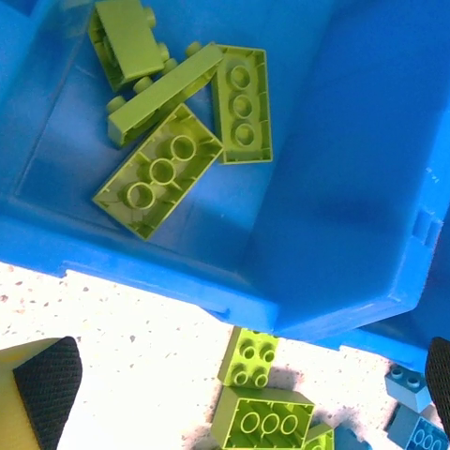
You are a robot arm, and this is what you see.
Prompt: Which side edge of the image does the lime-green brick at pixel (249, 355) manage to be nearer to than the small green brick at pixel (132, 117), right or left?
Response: Right

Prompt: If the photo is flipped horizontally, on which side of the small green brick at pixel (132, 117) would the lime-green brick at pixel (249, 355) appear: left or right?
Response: Left

